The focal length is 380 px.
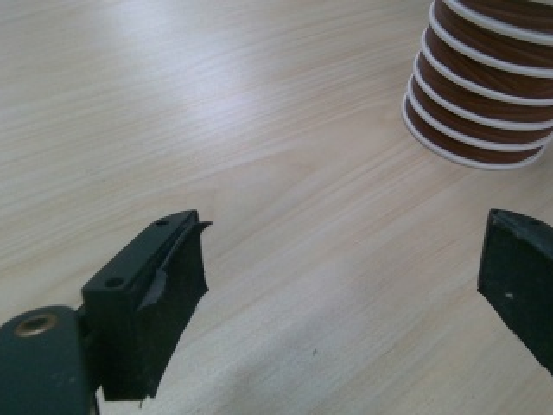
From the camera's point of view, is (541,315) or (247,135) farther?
(247,135)

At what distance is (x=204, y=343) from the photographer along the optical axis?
0.145 meters

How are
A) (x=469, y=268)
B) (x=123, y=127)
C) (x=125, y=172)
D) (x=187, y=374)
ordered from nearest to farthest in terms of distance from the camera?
(x=187, y=374) → (x=469, y=268) → (x=125, y=172) → (x=123, y=127)

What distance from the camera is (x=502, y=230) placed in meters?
0.087

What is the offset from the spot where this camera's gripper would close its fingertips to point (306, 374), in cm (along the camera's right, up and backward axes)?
(-0.7, -5.4, -2.4)

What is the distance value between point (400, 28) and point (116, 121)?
0.754 ft

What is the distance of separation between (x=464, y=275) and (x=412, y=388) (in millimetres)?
56

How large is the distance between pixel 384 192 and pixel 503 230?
0.346ft

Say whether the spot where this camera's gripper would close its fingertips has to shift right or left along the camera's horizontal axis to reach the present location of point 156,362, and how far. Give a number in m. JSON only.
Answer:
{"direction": "left", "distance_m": 0.041}

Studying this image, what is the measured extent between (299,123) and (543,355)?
17.7 centimetres

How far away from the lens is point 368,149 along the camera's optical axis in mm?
211

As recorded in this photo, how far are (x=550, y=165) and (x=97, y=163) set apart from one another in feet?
0.823

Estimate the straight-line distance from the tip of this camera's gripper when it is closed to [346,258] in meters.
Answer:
0.058

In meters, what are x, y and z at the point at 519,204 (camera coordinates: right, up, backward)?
(0.126, 0.001, -0.185)

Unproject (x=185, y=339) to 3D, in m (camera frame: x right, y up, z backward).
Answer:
(-0.034, -0.051, -0.146)

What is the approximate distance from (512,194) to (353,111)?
0.103m

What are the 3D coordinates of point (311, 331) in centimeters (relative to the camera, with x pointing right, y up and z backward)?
(1.4, -4.9, -14.7)

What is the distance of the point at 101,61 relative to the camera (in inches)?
10.50

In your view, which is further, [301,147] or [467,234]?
[301,147]

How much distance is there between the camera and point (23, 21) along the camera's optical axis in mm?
300

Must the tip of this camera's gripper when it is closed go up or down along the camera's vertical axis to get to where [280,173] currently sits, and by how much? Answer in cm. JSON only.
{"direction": "up", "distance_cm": 2.5}

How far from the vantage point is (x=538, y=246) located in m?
0.075

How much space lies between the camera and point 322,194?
0.625 ft

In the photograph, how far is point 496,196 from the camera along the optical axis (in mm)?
188

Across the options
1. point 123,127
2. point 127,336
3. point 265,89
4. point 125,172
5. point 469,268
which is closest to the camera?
point 127,336

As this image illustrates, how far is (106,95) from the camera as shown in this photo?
24.2 cm

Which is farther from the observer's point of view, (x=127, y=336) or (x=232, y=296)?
(x=232, y=296)
